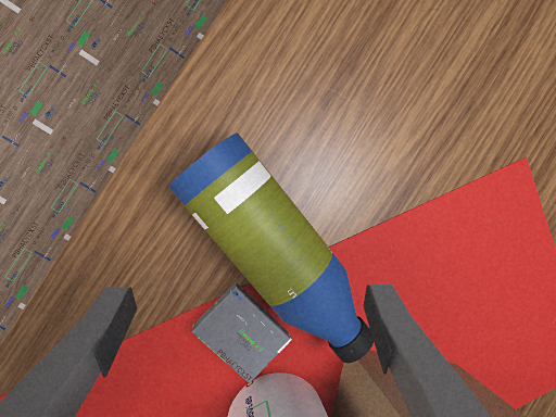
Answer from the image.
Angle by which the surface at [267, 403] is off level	90 deg
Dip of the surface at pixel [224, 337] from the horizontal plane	0 deg
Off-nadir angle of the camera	10 deg
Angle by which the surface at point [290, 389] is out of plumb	0 deg
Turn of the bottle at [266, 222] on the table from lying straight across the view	51 deg
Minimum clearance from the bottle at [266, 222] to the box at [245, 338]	0.010 m
